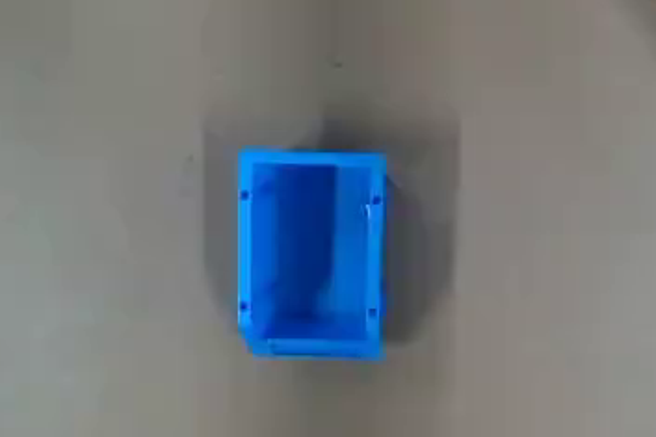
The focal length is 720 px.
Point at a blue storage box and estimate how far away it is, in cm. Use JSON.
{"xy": [309, 205], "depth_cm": 63.4}
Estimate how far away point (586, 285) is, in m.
0.638
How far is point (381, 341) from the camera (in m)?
0.647
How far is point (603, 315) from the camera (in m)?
0.641
